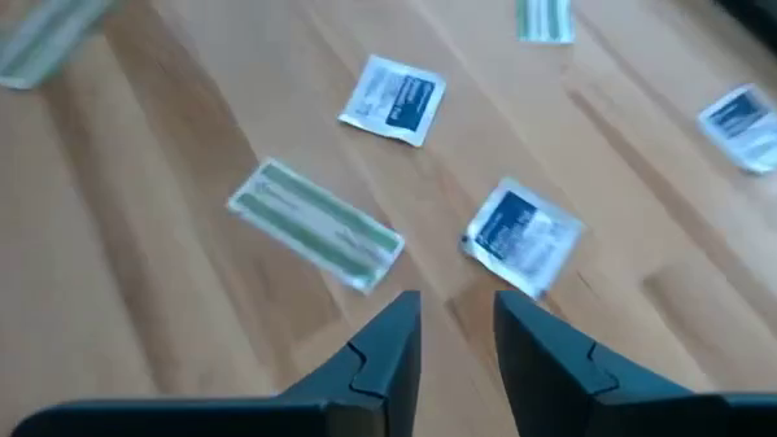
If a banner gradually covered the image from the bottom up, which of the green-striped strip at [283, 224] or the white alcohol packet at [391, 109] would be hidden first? the green-striped strip
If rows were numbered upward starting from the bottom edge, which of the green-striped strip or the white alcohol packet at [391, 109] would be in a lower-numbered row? the green-striped strip
